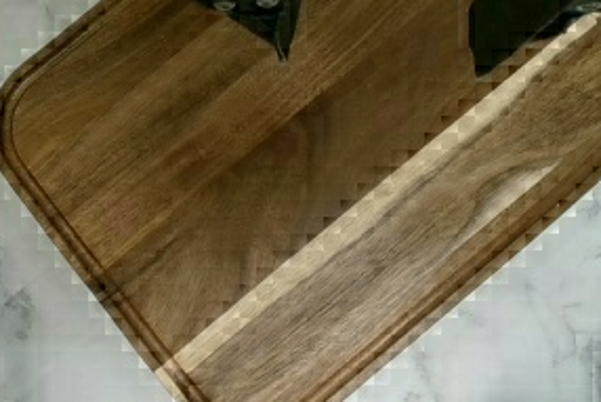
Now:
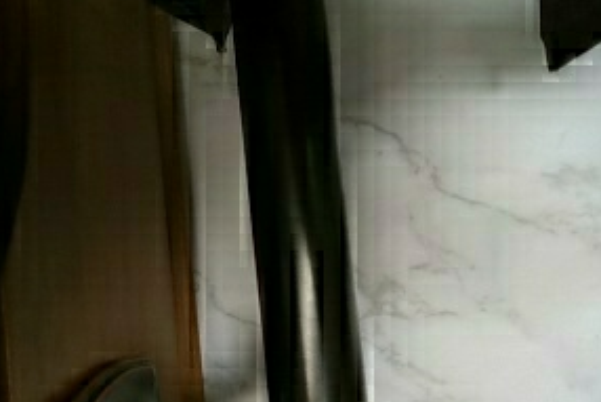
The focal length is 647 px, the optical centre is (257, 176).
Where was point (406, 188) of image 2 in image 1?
out of view
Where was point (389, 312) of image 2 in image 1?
out of view
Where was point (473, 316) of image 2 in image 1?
out of view
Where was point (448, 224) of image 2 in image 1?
out of view
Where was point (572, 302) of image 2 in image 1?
out of view
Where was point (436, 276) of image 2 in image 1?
out of view
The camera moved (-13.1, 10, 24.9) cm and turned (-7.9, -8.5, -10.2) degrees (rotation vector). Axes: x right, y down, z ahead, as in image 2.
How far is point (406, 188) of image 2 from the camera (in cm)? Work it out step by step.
In image 1: out of view, so can't triangulate
Depth ≈ 21.6 cm
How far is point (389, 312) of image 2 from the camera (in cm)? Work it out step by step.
In image 1: out of view, so can't triangulate
Depth ≈ 21.5 cm
